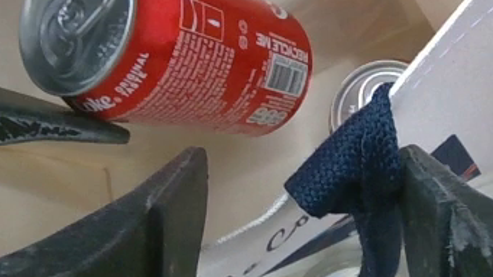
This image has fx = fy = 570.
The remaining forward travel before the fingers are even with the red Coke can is 4.2 cm.
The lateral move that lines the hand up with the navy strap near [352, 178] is 1.2 cm to the right.
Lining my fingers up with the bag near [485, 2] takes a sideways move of 4.5 cm to the right.
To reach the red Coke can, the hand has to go left.
